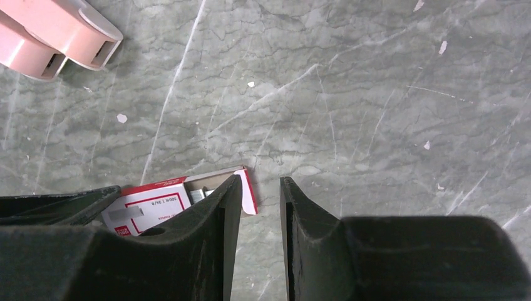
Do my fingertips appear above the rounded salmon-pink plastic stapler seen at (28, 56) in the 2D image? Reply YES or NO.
NO.
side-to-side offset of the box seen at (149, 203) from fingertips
Roughly 8.4 cm to the left for the box.
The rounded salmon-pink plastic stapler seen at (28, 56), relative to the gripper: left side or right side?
Left, judging by the image.
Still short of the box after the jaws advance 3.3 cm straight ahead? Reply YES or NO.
NO
